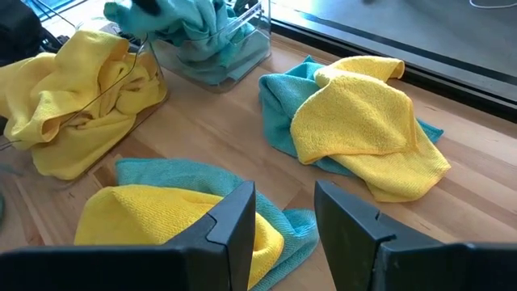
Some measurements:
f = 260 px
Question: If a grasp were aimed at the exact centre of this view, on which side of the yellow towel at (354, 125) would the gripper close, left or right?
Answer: left

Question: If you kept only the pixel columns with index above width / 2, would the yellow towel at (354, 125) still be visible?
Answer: yes

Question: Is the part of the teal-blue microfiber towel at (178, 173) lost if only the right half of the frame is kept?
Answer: yes

